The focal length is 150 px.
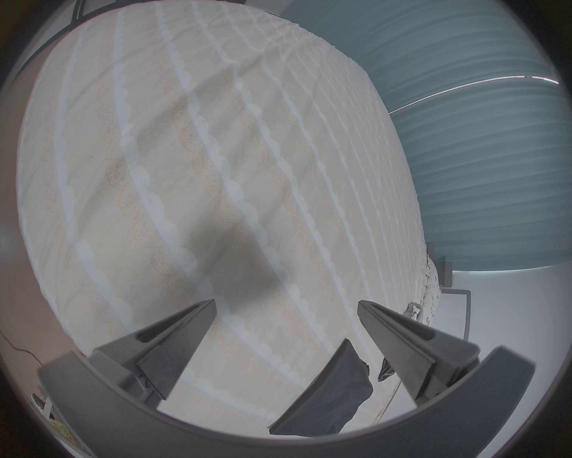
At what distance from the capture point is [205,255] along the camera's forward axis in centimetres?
13.1

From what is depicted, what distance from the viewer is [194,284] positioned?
4.81 inches

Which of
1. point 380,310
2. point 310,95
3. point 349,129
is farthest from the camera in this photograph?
point 349,129

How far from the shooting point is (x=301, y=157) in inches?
8.30

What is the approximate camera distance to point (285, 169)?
0.192 m

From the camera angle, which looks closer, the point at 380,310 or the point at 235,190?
the point at 380,310

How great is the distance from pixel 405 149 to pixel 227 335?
5.281ft

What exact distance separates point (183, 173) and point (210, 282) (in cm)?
10.4

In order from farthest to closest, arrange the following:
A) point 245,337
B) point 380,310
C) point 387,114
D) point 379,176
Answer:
point 387,114 → point 379,176 → point 245,337 → point 380,310

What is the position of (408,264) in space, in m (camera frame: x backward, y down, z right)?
(-0.567, 0.159, 0.547)

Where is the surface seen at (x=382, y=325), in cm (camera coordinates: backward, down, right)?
(-6.2, 4.9, 4.9)

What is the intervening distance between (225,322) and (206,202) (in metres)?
0.120

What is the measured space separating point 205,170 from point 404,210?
72.8 centimetres

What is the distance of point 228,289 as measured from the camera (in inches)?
5.55

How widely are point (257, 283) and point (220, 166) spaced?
12.8cm

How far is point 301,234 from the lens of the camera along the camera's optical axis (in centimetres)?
20.1

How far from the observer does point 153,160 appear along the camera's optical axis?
104 mm

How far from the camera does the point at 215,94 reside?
13.7 centimetres

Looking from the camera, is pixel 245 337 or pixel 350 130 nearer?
pixel 245 337

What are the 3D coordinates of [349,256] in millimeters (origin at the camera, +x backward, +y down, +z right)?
(-267, 50, 116)

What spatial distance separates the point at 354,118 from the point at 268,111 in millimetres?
306

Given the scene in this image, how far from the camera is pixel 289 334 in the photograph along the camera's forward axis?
17.9cm

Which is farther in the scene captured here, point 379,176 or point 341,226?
point 379,176
